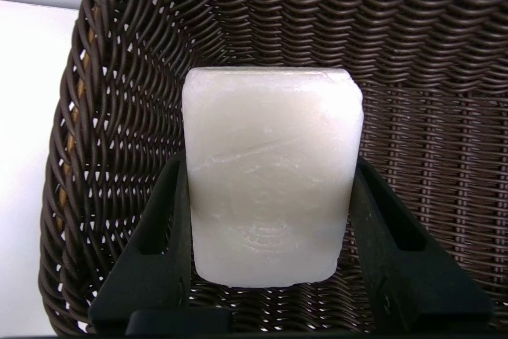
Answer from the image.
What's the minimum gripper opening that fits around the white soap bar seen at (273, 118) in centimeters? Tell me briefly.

The estimated width of the white soap bar seen at (273, 118) is 7.7 centimeters.

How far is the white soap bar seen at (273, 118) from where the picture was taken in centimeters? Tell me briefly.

Looking through the camera, the white soap bar seen at (273, 118) is about 13.0 centimeters away.

